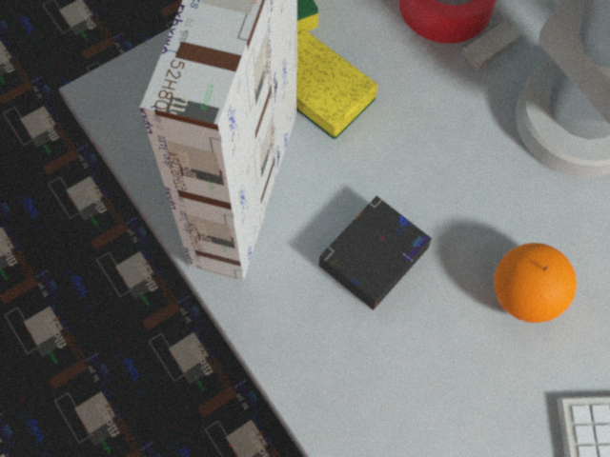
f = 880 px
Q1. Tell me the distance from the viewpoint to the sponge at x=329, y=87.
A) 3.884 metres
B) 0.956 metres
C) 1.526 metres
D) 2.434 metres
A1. B) 0.956 metres

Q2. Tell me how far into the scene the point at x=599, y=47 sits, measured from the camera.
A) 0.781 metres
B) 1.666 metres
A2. A) 0.781 metres

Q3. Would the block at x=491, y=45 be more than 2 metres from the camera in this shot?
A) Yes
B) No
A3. B) No

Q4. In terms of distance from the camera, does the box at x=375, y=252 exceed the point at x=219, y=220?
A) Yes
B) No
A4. A) Yes

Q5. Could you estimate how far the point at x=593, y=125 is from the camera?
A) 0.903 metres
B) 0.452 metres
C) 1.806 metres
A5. A) 0.903 metres

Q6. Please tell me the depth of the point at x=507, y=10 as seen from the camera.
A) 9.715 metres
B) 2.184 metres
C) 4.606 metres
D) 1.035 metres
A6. D) 1.035 metres

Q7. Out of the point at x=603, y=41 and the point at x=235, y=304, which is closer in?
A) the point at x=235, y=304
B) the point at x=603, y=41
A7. B) the point at x=603, y=41

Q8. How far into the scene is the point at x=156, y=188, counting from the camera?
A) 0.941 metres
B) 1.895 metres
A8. A) 0.941 metres

